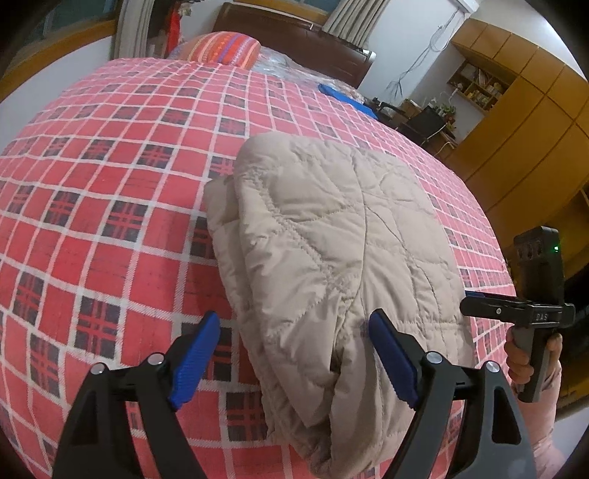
Operator: I need to know: is the point at column 455, row 134 nearer the camera than the beige quilted jacket at pixel column 331, row 240 is? True or false?
Robot: False.
Operator: what depth is the red plaid bedspread at pixel column 109, row 183 at
In cm, please.
Robot: About 18.4cm.
Operator: Roughly how much farther back than the point at column 309, row 300 is the point at column 162, row 184? In cm, please.
Robot: About 9.8cm.
Operator: Judging from the image, how far is the beige quilted jacket at pixel column 331, row 240 from the red plaid bedspread at pixel column 109, row 183? In cm, please.
Robot: About 24.2cm.
Operator: Depth to the point at column 219, row 402, please. In cm, please.
Robot: About 13.1cm.
Operator: Which one is more in the foreground, the point at column 376, row 94 or the point at column 406, row 354?
Robot: The point at column 406, row 354.
